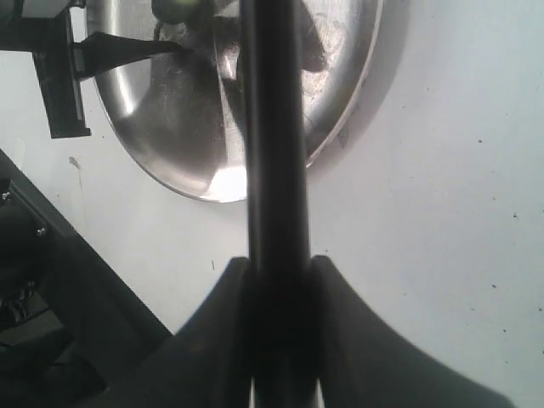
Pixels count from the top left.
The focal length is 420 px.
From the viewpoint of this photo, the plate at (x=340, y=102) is 25.2 cm away.
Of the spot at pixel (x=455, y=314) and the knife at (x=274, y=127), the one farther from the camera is the spot at pixel (x=455, y=314).
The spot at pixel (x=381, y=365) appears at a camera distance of 6.7 cm.
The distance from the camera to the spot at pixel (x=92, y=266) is 43.6 cm.
